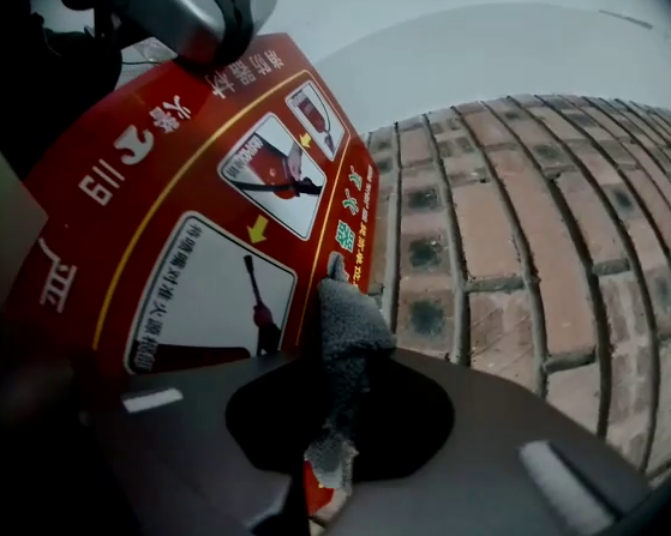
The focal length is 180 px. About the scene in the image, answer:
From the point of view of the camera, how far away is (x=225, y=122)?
0.06m

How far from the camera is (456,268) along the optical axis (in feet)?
0.46

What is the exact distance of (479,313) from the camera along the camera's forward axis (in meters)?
0.12

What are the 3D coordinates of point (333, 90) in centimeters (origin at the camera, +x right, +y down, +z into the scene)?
(-1.0, -35.2, 26.8)

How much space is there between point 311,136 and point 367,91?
0.29 meters

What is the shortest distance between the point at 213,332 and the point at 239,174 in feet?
0.23

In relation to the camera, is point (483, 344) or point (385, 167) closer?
point (483, 344)

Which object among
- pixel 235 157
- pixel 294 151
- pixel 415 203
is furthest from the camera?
pixel 415 203

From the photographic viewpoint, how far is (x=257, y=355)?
0.07m

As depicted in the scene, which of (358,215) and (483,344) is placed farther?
(358,215)

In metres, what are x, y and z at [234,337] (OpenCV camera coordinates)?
(-0.041, 0.029, 0.068)

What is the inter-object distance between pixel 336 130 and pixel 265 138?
9.6cm

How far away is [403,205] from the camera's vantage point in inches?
7.83

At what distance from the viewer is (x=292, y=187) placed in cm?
10.1

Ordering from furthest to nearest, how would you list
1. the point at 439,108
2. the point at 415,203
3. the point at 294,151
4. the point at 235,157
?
the point at 439,108, the point at 415,203, the point at 294,151, the point at 235,157

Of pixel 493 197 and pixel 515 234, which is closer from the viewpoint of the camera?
pixel 515 234

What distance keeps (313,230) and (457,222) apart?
142 mm

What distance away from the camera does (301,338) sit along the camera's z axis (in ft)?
0.32

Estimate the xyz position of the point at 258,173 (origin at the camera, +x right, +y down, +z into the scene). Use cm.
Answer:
(-4.0, -4.7, 8.2)

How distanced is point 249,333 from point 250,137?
0.10 metres

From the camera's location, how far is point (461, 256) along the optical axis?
0.14m

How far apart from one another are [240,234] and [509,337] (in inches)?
7.07

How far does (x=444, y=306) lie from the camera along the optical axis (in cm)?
13.3
